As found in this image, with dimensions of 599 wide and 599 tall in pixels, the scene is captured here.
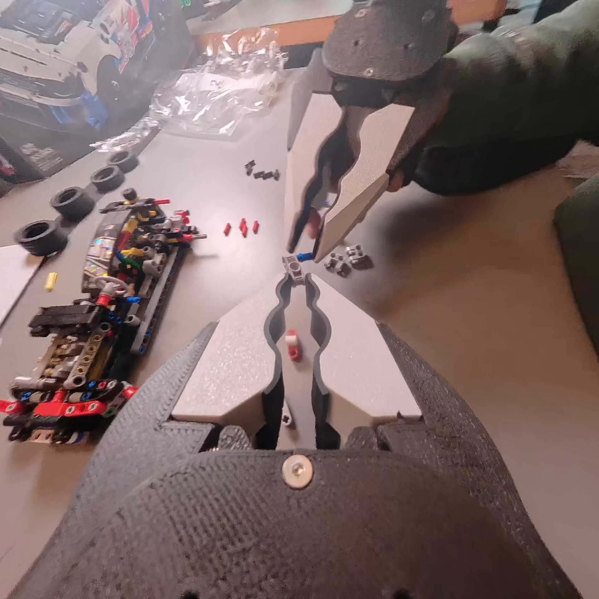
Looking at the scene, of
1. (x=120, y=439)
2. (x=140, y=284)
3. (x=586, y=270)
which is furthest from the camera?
(x=140, y=284)

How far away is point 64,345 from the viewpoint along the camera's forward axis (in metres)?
0.196

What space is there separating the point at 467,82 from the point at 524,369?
8.72 inches

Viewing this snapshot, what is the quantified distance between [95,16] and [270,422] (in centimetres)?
62.5

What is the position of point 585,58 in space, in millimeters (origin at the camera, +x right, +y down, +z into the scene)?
(237, -200, 209)

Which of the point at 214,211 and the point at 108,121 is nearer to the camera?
the point at 214,211

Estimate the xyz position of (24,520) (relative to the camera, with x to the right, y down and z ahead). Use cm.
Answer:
(-17.8, 14.3, 16.2)

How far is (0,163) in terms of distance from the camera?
388 millimetres

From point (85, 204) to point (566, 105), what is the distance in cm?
54.1

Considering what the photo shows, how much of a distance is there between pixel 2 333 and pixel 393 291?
1.242 ft

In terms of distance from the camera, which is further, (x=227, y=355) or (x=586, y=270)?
(x=586, y=270)

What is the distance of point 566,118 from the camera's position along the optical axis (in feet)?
0.782

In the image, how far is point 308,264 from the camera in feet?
0.804

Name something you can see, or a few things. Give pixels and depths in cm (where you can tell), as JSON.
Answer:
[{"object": "grey connector", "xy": [294, 269]}, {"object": "table", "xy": [454, 324], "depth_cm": 19.4}]

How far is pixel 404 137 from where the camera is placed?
0.468ft

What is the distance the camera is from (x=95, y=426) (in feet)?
0.591

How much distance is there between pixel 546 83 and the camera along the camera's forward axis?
0.213 m

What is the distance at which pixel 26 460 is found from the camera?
0.182 m
